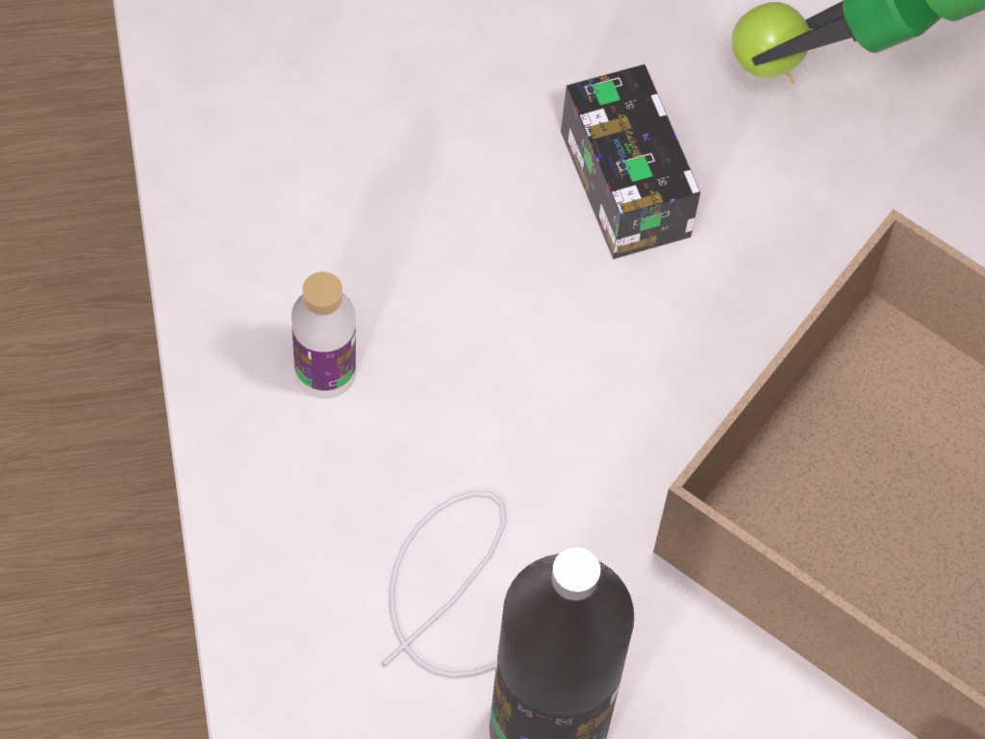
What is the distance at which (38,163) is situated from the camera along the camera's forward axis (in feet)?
10.256

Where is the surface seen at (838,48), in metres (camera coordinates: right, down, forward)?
(0.294, -0.273, 2.261)

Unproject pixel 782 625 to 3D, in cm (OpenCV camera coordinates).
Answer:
(21.7, 19.2, 199.4)

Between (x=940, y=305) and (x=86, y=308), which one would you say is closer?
(x=940, y=305)

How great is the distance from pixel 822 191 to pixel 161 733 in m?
1.030

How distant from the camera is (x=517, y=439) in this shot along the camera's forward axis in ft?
6.843

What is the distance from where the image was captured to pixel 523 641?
1752 mm

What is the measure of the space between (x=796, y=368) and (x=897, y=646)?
26.9 centimetres

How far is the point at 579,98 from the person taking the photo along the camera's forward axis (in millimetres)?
2142

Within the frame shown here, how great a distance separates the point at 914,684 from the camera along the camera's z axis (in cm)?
192.1

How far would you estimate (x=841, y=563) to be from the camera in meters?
2.046

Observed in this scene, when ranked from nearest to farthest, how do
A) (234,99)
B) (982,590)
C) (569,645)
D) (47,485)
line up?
(569,645), (982,590), (234,99), (47,485)

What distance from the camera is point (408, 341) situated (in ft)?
6.957

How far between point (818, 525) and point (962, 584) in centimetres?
11.8

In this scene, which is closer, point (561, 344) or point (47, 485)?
point (561, 344)

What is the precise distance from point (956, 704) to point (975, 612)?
14.8 cm

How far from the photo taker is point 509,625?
1.762 meters
